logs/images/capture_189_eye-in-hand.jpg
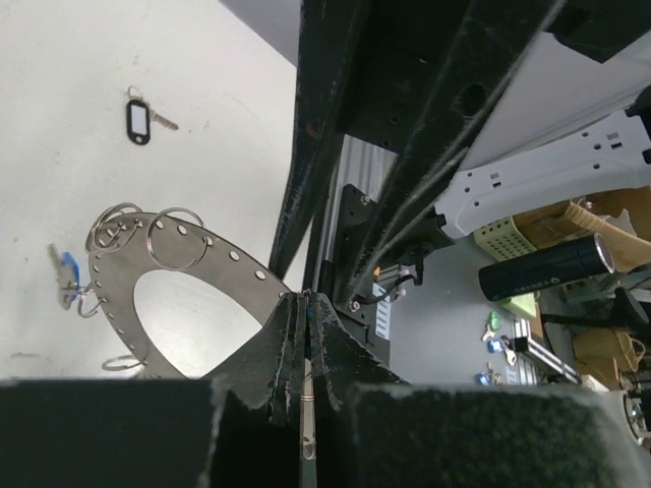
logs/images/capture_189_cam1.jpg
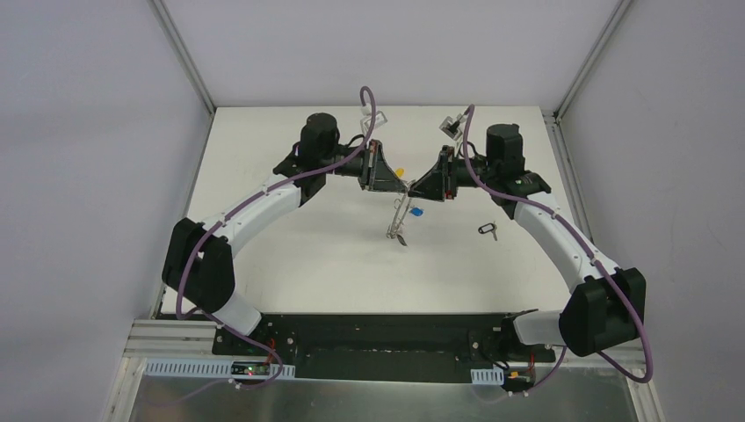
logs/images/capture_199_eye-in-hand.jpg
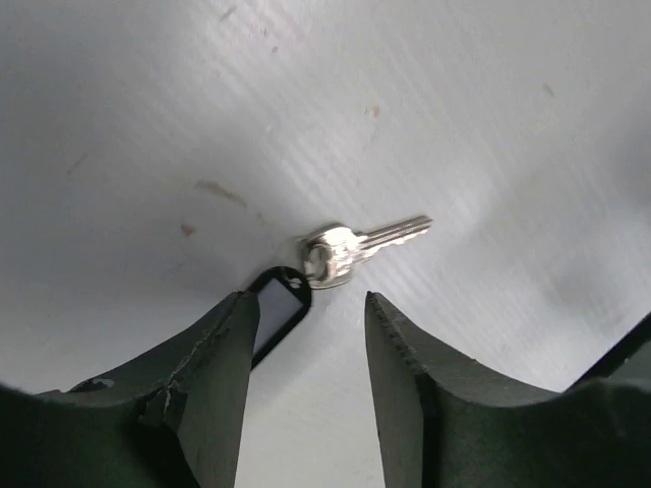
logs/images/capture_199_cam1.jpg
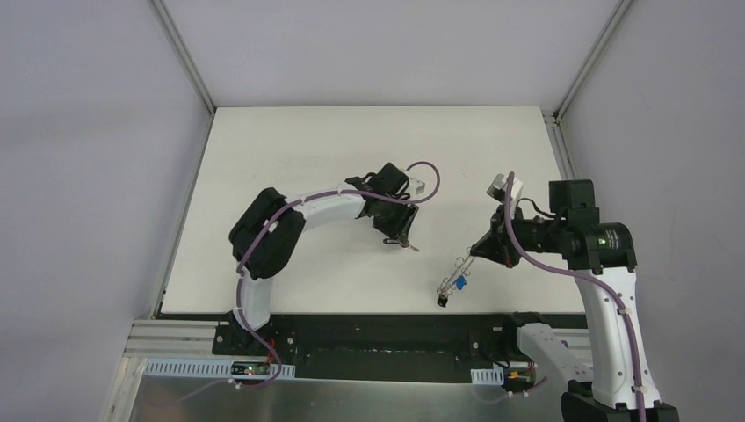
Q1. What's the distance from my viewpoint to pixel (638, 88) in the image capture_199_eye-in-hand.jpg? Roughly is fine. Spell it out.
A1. eighteen centimetres

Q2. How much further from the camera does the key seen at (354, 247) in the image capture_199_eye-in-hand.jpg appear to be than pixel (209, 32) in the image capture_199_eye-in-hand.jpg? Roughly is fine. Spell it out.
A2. five centimetres

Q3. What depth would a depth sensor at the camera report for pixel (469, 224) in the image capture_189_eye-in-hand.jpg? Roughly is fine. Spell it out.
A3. fifty centimetres

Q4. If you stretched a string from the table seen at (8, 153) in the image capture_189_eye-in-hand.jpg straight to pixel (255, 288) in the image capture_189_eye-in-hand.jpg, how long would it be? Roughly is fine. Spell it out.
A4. thirty centimetres

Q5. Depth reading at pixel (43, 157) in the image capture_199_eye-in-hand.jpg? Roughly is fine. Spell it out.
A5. eleven centimetres

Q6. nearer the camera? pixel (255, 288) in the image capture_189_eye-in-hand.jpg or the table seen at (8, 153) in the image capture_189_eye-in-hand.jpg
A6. pixel (255, 288) in the image capture_189_eye-in-hand.jpg

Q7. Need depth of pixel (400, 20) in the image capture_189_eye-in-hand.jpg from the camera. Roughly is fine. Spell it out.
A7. fifteen centimetres

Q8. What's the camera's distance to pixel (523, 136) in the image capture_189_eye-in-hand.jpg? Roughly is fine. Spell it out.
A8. seventy-eight centimetres

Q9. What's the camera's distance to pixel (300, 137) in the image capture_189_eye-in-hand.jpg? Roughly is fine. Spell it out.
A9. fifteen centimetres

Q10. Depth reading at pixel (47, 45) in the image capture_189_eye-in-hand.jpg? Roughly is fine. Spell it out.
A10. thirty-nine centimetres

